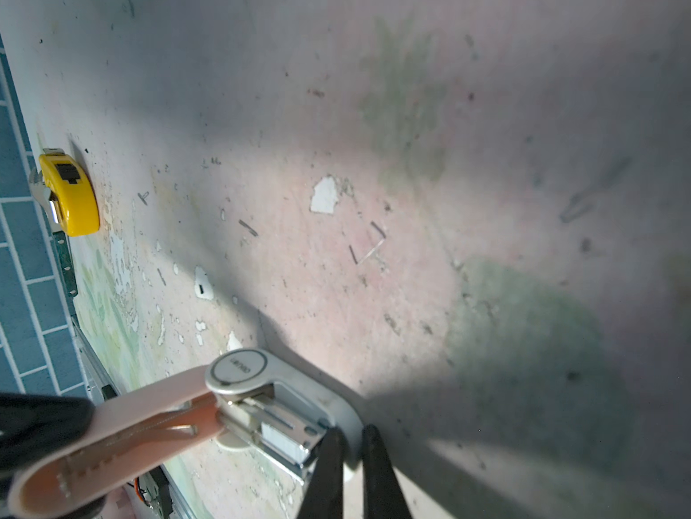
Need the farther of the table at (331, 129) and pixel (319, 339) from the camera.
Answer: pixel (319, 339)
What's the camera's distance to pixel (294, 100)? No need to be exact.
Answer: roughly 88 mm
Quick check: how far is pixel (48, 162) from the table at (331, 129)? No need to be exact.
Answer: roughly 291 mm
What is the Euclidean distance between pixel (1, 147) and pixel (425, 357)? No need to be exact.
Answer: roughly 664 mm
